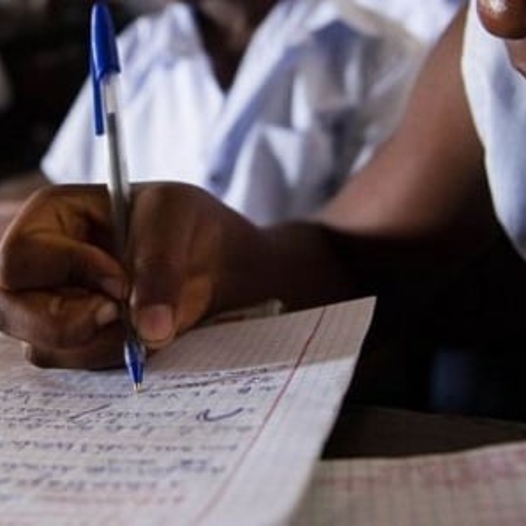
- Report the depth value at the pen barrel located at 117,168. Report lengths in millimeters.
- About 669 millimeters
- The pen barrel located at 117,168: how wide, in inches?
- About 0.3 inches
